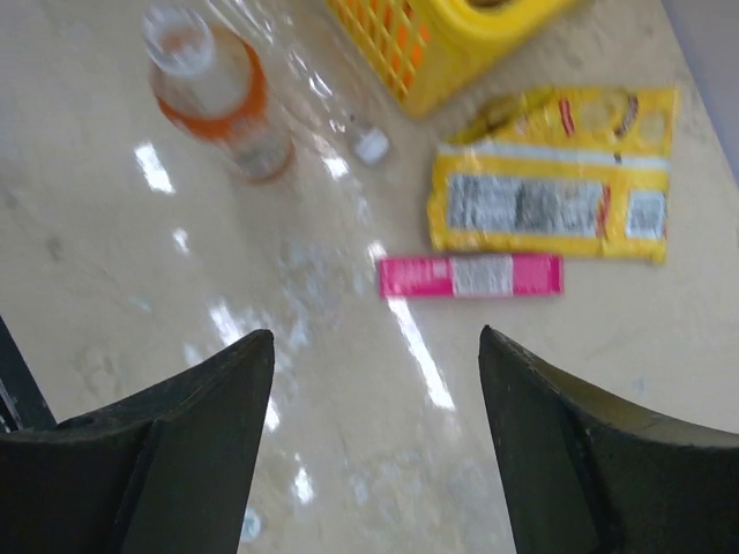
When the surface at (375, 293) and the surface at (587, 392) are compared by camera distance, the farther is the surface at (375, 293).
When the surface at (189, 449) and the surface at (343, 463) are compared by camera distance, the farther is the surface at (343, 463).
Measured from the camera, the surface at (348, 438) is 0.44 meters away.
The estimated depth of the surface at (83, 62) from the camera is 0.41 meters.
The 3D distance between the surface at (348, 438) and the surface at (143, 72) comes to 0.39 meters.
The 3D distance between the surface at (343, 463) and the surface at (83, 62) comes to 0.45 meters.
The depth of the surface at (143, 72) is 0.41 meters.
